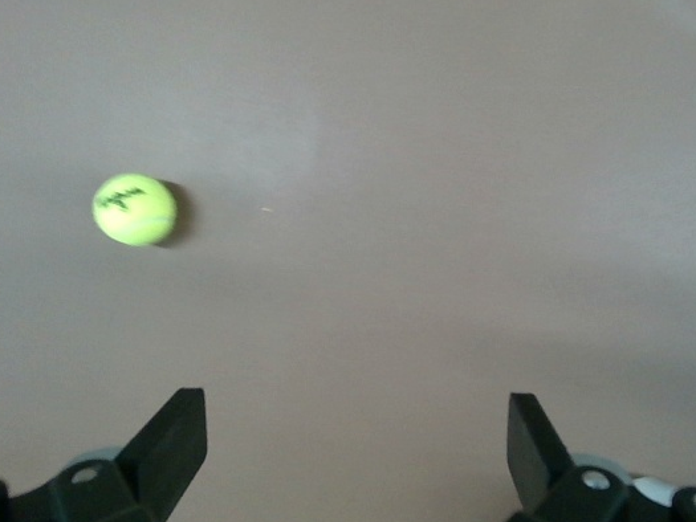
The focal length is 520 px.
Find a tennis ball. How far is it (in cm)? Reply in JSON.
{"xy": [134, 208], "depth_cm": 47.3}
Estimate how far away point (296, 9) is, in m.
0.51
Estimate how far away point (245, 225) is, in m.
0.52
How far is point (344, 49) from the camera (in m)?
0.51
